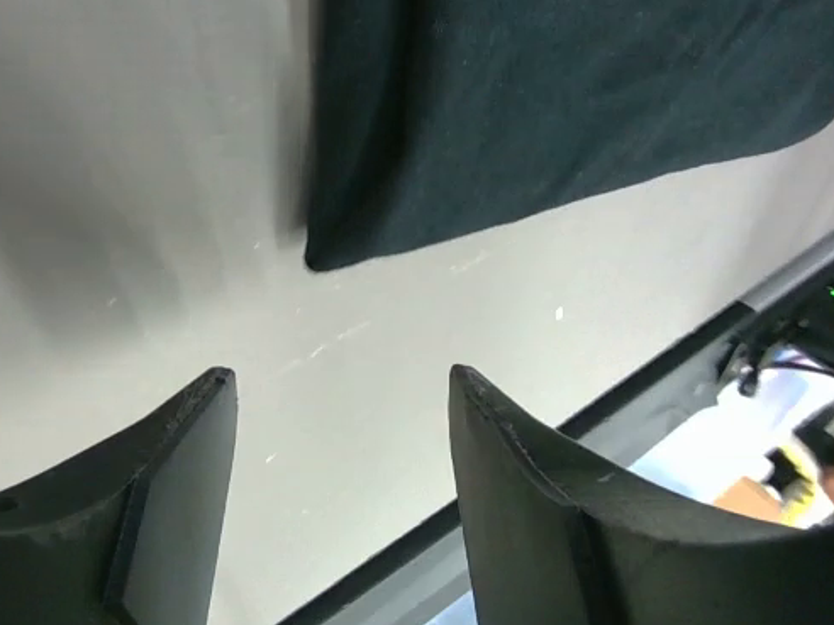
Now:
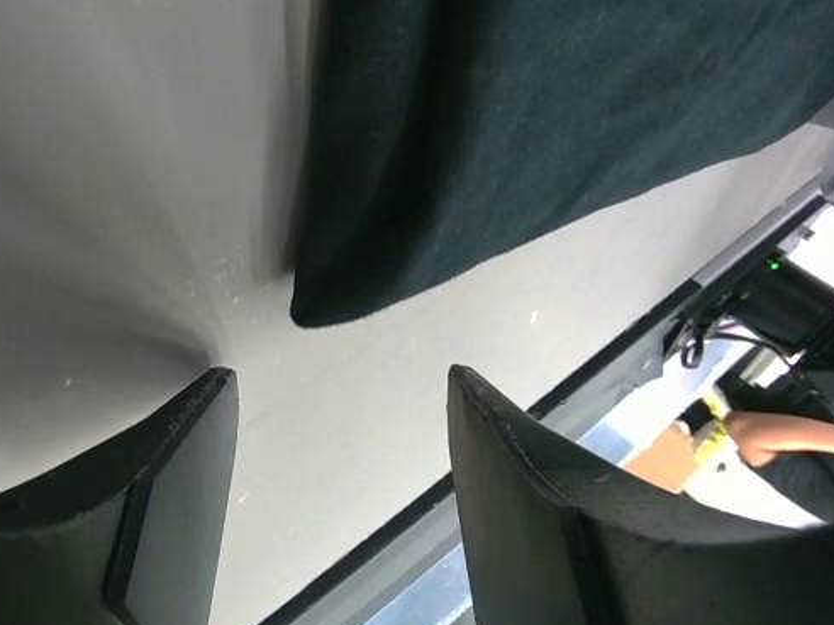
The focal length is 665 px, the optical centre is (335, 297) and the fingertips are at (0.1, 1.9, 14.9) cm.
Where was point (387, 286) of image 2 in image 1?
[384, 232]
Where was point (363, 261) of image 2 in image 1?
[363, 209]
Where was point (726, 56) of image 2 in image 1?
[713, 46]
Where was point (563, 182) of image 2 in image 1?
[555, 156]
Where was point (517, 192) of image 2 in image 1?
[505, 156]
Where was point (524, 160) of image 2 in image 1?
[507, 124]
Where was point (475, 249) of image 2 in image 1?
[467, 206]
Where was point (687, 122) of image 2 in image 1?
[680, 109]
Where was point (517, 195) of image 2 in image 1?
[506, 160]
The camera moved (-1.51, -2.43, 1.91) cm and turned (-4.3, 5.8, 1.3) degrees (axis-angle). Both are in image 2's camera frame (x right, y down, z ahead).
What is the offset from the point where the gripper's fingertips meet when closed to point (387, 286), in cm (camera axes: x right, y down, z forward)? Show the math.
In image 1: (384, 232)
Lens distortion: small
Corrected for the turn = (384, 232) rotated by (4.3, -5.8, -1.3) degrees = (315, 181)
Shift in y = 181 - 286 = -105 px
Pixels from centre = 181 - 297 = -116 px
Depth = (focal length * move down - pixels from centre * move ahead) / shift = (665 * (-2.43) - (-116) * 1.91) / (-105) = (-1615.95 - (-221.56)) / (-105) = -1394.39 / (-105) = 13.3 cm
Right of the camera = (x - centre x) * depth / focal length = (387 - 335) * 13.3 / 665 = 1.0 cm
Down from the camera = (y - centre y) * depth / focal length = (286 - 297) * 13.3 / 665 = -0.2 cm
Offset = (right, down, depth) - fingertips = (1.0, -0.2, 13.3) - (0.1, 1.9, 14.9) = (0.9, -2.1, -1.6) cm
Would closing now pinch that exact spot? no
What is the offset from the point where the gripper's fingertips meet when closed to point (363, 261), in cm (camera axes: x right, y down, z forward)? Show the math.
In image 1: (363, 209)
Lens distortion: small
Corrected for the turn = (363, 209) rotated by (4.3, -5.8, -1.3) degrees = (293, 158)
Shift in y = 158 - 261 = -103 px
Pixels from centre = 158 - 297 = -139 px
Depth = (focal length * move down - pixels from centre * move ahead) / shift = (665 * (-2.43) - (-139) * 1.91) / (-103) = (-1615.95 - (-265.49)) / (-103) = -1350.46 / (-103) = 13.1 cm
Right of the camera = (x - centre x) * depth / focal length = (363 - 335) * 13.1 / 665 = 0.6 cm
Down from the camera = (y - centre y) * depth / focal length = (261 - 297) * 13.1 / 665 = -0.7 cm
Offset = (right, down, depth) - fingertips = (0.6, -0.7, 13.1) - (0.1, 1.9, 14.9) = (0.5, -2.6, -1.8) cm
Would closing now pinch that exact spot? no
